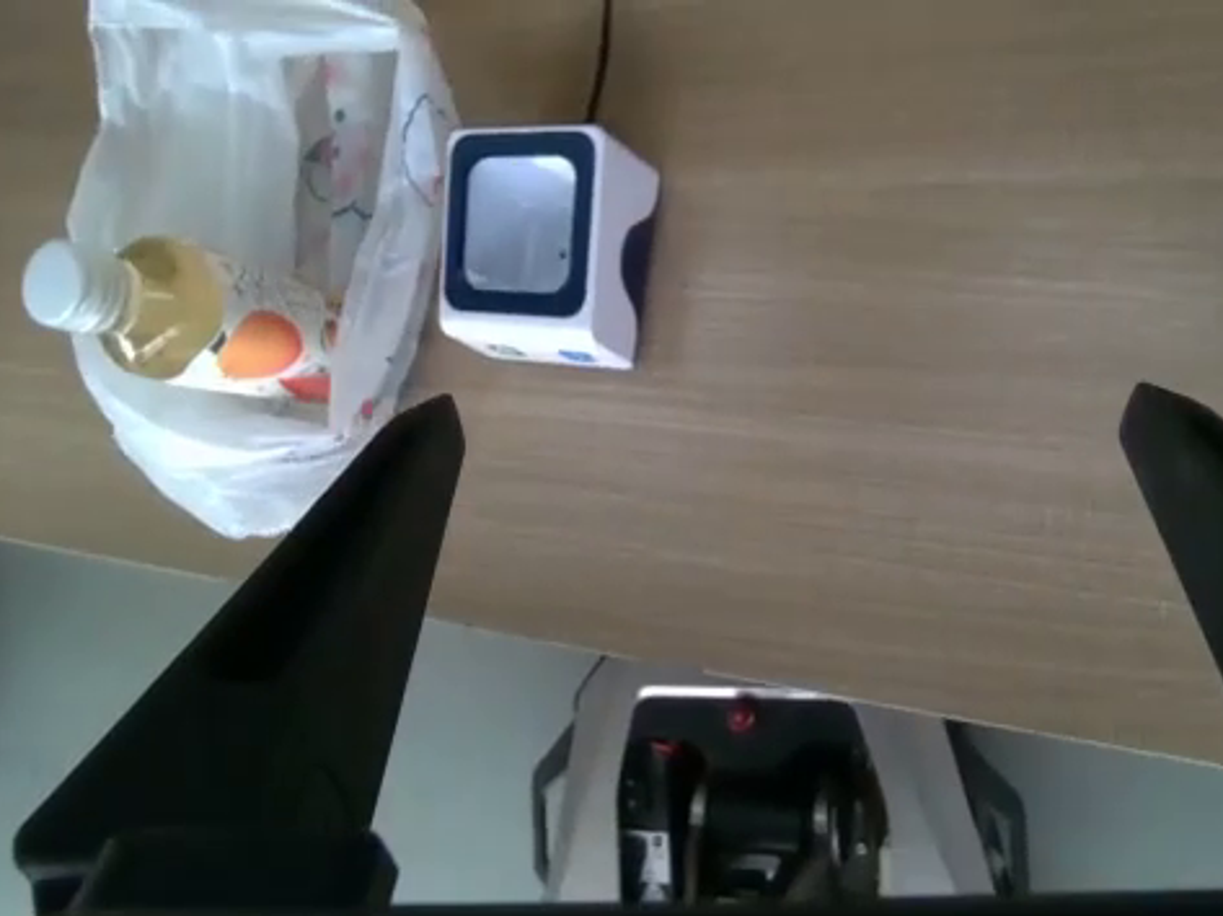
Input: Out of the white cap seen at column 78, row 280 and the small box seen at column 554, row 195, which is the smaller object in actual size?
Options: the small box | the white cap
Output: the white cap
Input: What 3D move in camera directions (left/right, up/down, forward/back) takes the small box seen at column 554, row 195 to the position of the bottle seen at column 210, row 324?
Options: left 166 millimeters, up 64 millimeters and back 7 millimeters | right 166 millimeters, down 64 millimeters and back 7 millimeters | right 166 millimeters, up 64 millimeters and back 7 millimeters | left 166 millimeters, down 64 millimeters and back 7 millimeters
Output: left 166 millimeters, down 64 millimeters and back 7 millimeters
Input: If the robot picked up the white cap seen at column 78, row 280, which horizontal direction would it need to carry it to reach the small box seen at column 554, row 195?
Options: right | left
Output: right
